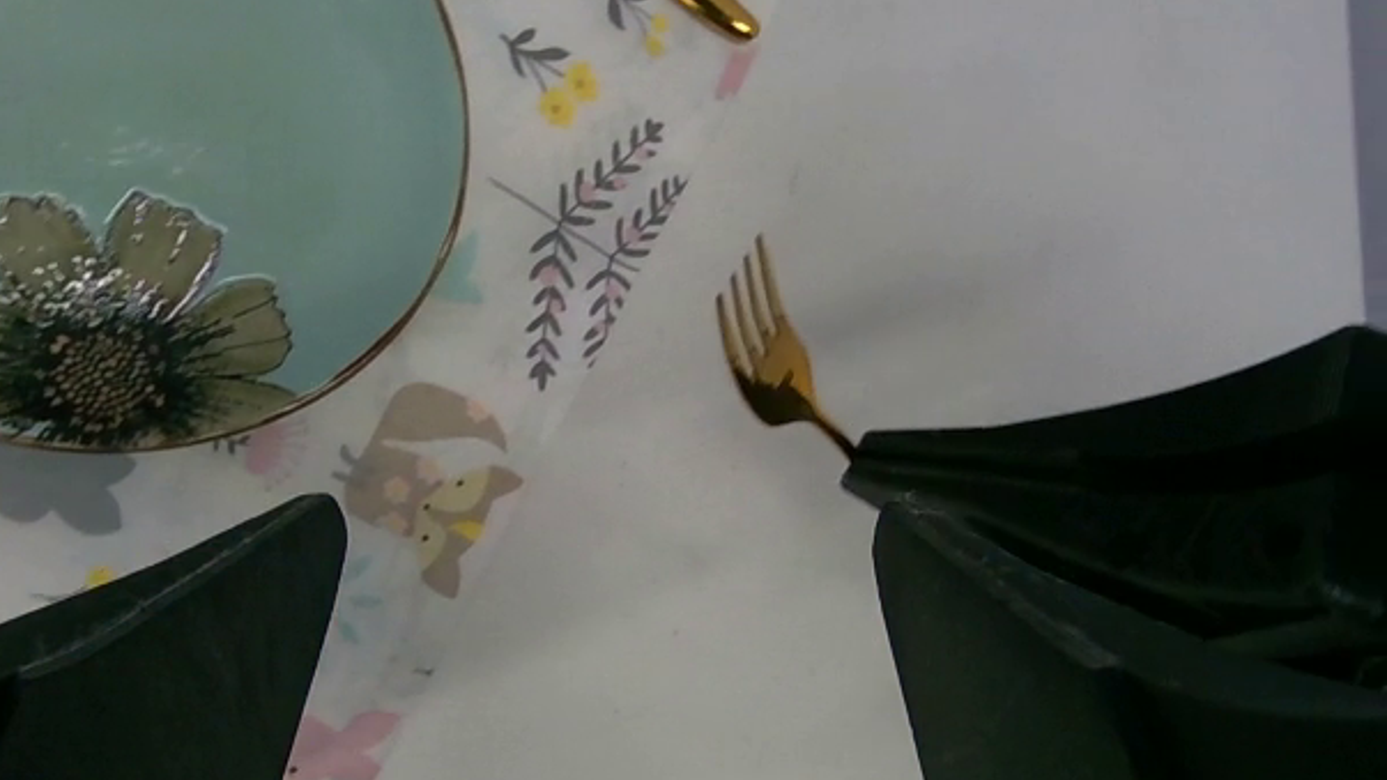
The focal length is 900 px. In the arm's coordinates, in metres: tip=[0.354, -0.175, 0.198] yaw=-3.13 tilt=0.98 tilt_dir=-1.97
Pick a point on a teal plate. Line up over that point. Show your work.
Teal plate: pixel (194, 95)
Going straight down, the gripper lands at: (355, 455)
Error right in the image ≈ -0.050 m
Error up in the image ≈ 0.109 m
Image right, in the arm's axes = (cos(yaw), sin(yaw)) = (cos(-3.13), sin(-3.13)) = (-1.000, -0.012)
Image up, in the arm's axes = (-sin(yaw), cos(yaw)) = (0.012, -1.000)
Move = error right × image right + error up × image up = -0.050 × (-1.000, -0.012) + 0.109 × (0.012, -1.000) = (0.051, -0.108) m
New position = tip + move = (0.354, -0.175) + (0.051, -0.108) = (0.405, -0.283) m
Length of the move = √(0.051² + (-0.108)²) = 0.119 m
Lined up before the move (within 0.02 m)? 0.119 ≥ 0.02, so no
